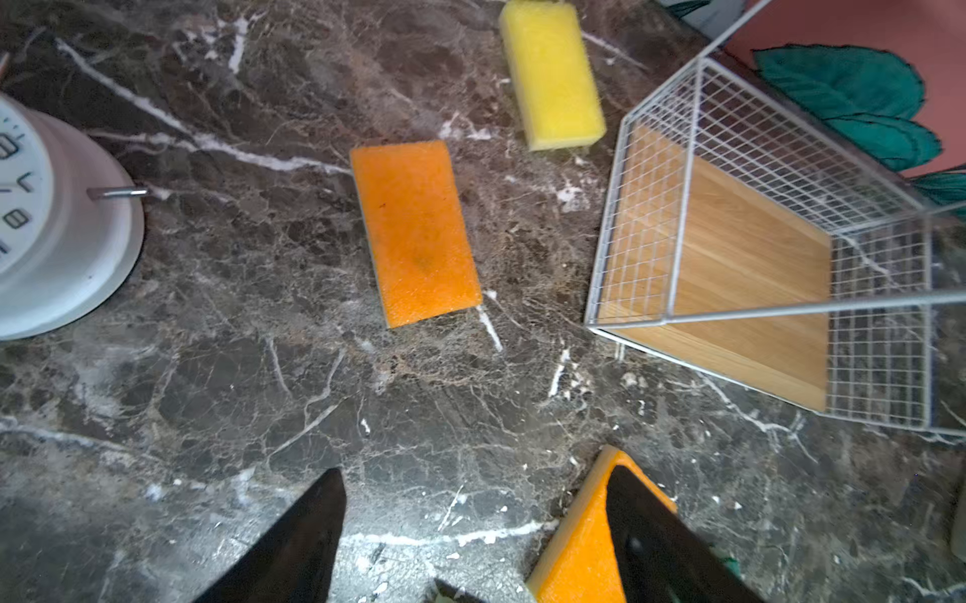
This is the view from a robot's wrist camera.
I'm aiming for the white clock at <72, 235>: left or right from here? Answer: Left.
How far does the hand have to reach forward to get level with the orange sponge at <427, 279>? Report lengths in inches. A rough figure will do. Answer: 6 inches.
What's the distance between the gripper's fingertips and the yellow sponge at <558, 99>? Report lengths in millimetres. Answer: 287 millimetres.
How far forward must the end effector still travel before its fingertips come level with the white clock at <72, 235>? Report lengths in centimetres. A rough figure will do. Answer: 9 centimetres.
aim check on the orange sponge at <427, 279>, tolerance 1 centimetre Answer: No.
